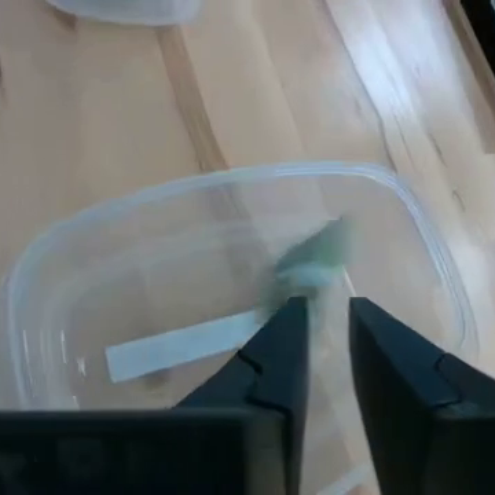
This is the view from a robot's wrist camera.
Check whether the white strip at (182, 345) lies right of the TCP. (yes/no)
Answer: No.
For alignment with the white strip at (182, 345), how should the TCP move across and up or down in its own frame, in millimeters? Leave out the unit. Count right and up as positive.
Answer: (-51, -34)
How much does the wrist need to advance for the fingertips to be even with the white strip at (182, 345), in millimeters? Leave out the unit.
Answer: 41
